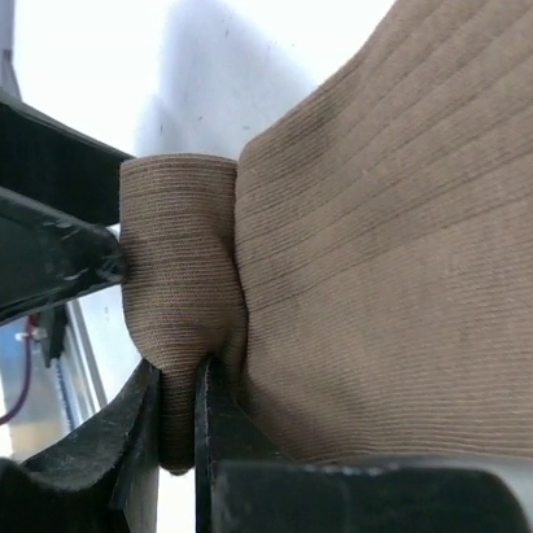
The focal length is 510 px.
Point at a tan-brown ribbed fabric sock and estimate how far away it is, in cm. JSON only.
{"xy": [419, 210], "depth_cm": 8.8}
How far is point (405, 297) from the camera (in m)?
0.092
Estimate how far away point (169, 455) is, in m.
0.102
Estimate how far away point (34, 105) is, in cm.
43.4
